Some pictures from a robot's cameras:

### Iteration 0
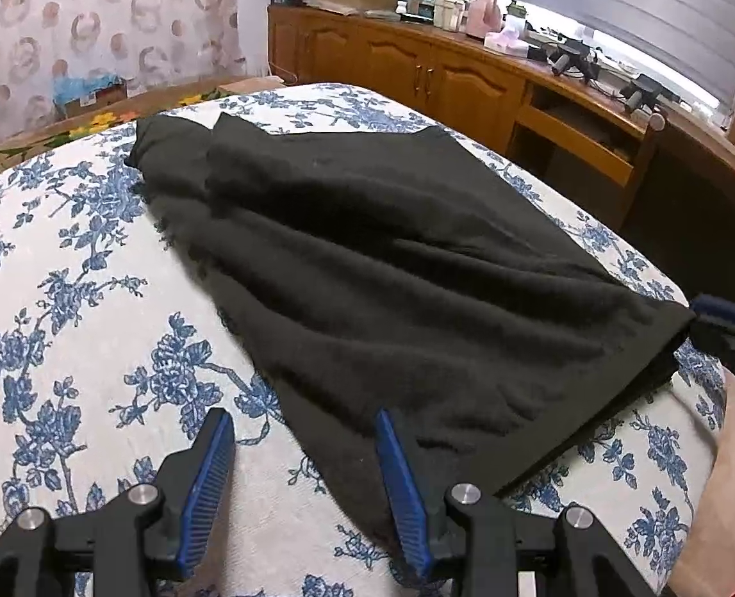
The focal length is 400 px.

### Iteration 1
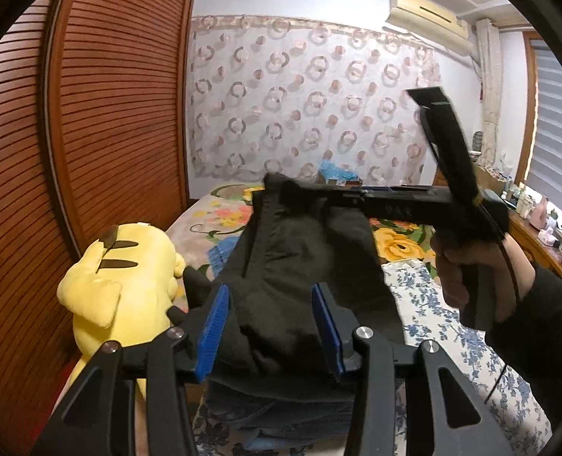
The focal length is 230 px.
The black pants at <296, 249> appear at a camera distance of 8 inches.
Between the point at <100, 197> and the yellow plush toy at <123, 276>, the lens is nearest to the yellow plush toy at <123, 276>.
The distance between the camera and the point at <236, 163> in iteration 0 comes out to 6 inches.
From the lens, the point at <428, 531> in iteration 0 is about 3 inches away.
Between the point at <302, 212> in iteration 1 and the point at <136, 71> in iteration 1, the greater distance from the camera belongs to the point at <136, 71> in iteration 1.
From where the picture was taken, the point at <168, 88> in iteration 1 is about 30 inches away.
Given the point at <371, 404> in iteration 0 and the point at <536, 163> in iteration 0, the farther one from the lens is the point at <536, 163> in iteration 0.
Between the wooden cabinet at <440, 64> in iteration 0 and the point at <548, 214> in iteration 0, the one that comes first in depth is the point at <548, 214> in iteration 0.
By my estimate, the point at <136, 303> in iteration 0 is 6 inches from the camera.
